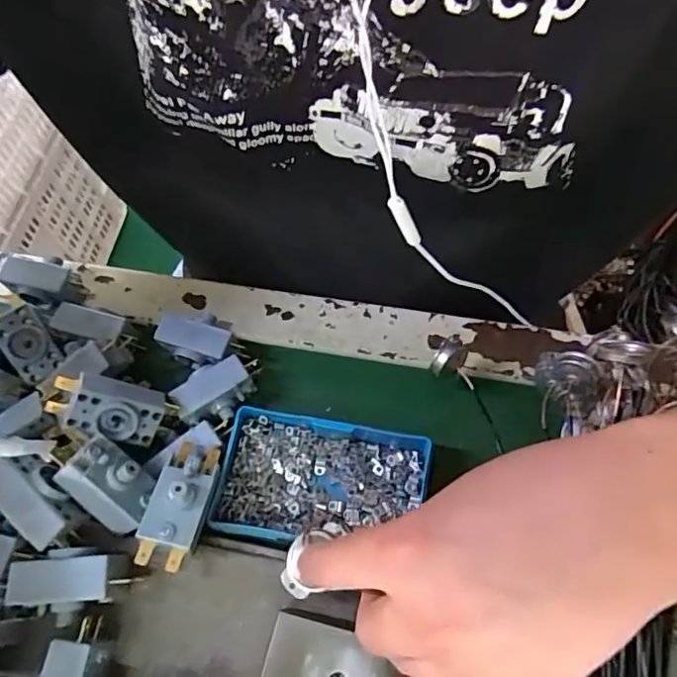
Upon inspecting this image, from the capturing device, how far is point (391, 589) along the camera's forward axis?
0.621ft

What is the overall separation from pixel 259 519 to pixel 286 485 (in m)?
0.024

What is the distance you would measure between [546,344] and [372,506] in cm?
15.4

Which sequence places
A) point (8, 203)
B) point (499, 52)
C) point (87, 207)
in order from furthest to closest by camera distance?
point (87, 207), point (8, 203), point (499, 52)

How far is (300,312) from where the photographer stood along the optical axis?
377 millimetres

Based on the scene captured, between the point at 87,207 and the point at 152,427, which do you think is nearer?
the point at 152,427

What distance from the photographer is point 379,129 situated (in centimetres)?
21.6

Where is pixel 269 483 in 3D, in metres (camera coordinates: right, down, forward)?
(-0.040, 0.084, 0.324)

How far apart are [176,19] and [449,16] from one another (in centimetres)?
11.0

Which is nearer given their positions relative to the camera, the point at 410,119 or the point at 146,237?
the point at 410,119

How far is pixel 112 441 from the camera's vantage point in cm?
29.8

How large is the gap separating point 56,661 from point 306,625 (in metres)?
0.112

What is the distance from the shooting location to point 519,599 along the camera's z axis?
0.565 ft

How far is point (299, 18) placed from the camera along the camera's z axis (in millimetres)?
223

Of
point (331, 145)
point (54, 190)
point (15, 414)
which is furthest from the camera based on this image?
point (54, 190)

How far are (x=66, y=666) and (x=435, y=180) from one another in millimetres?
286

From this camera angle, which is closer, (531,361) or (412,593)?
(412,593)

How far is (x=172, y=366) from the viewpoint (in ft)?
1.216

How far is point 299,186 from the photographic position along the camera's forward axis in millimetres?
371

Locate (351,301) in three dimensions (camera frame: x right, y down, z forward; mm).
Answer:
(9, -25, 380)

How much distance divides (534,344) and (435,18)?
0.219 m

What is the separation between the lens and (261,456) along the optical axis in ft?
1.078

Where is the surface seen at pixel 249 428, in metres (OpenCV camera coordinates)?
(-0.053, 0.053, 0.332)
